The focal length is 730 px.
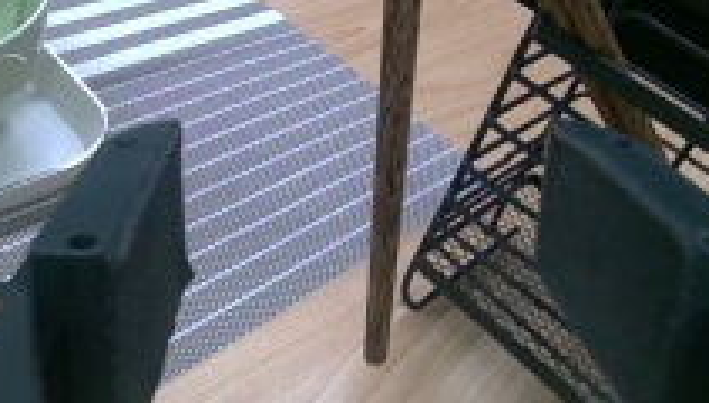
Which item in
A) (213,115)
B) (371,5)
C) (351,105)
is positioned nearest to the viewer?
(213,115)

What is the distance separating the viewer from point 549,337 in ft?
0.916

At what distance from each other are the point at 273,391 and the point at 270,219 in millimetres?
76

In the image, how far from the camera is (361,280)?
28.7 centimetres

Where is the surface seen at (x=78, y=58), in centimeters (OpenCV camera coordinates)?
(-13.2, -6.8, 33.4)

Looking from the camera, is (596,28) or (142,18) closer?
(596,28)

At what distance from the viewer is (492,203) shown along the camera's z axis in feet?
0.977

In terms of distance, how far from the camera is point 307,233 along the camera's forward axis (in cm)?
29.7

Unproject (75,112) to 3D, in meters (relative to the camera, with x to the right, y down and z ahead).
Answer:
(-0.117, -0.037, 0.293)

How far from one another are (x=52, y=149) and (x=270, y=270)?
10.2cm

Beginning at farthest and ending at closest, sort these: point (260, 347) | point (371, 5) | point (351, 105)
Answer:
point (371, 5) → point (351, 105) → point (260, 347)

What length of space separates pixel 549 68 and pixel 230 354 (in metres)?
0.289

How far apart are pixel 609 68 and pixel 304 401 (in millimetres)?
140

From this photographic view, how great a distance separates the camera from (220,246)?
279 millimetres

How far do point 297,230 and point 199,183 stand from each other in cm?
4.5

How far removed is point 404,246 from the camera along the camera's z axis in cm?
30.8

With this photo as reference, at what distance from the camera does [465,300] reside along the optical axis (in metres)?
0.252

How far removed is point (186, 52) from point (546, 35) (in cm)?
21.9

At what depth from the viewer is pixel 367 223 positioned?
311mm

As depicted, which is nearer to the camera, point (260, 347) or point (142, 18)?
point (260, 347)

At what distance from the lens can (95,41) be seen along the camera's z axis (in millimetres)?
347

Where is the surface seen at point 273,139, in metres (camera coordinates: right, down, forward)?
(-0.038, -0.029, 0.333)

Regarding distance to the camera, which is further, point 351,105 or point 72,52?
point 351,105
